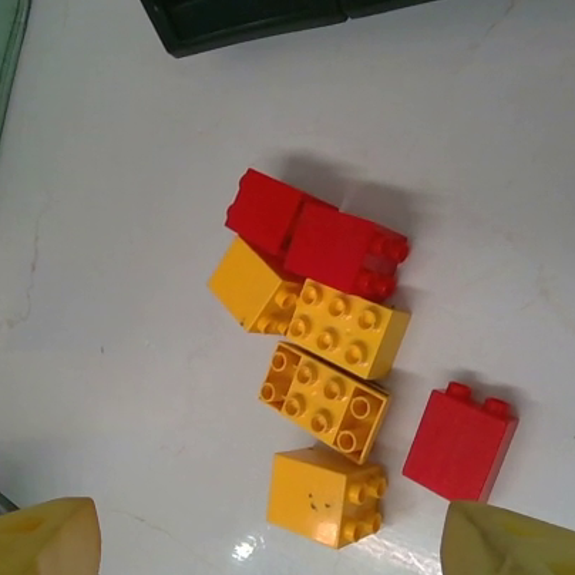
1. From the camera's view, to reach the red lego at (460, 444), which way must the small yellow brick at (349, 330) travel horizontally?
right
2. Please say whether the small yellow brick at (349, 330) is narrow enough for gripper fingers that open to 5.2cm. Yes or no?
yes
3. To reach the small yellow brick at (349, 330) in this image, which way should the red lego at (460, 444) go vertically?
up
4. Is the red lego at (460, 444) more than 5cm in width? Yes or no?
no
